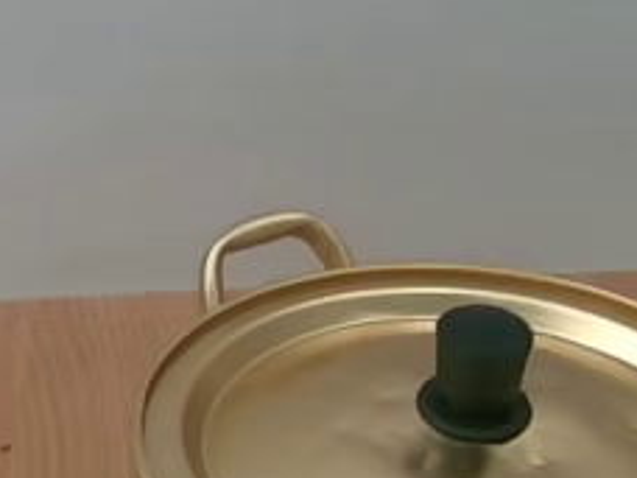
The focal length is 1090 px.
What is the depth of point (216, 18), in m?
0.439
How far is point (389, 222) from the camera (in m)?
0.488
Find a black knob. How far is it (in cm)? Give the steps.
Location: (476, 403)
Endpoints: (472, 443), (477, 306)
Apparent size = √((477 − 472)² + (443 − 306)²) = 137 px
Physical size ≈ 3.3 cm
Distance = focal length × physical size ÷ apparent size = 1090 × 3.3 ÷ 137 = 26.3 cm
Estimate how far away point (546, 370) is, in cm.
29.9
